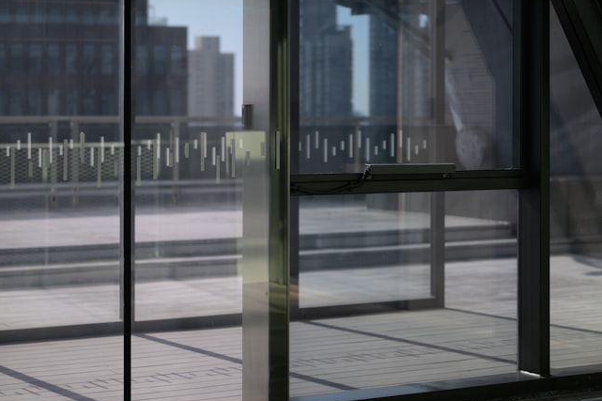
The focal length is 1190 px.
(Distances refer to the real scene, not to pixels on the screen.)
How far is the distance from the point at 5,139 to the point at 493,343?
290 cm

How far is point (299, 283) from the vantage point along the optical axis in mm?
5969

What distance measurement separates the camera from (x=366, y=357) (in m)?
6.15

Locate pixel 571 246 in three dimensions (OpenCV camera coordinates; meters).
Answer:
(1.51, 0.26, 6.67)

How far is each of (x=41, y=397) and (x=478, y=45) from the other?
9.65 ft

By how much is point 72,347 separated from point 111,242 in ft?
1.67

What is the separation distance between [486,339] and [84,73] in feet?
8.71

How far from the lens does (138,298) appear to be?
5.55 m

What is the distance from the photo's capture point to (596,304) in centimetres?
679

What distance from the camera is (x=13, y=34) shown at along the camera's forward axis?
523cm

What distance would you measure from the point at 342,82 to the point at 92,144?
1.37 metres

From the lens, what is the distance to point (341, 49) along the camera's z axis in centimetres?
606

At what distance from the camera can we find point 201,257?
572 cm

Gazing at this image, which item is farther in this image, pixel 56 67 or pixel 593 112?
pixel 593 112

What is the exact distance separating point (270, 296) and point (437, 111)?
1.40 m

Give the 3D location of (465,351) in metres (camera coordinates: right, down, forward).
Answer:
(0.89, 0.82, 6.45)

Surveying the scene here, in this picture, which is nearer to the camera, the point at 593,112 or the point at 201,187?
the point at 201,187

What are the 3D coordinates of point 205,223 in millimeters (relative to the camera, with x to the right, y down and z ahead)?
(-460, 113, 5709)

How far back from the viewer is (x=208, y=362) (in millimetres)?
5716

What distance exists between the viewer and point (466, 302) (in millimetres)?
6465

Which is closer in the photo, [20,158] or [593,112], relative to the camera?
[20,158]
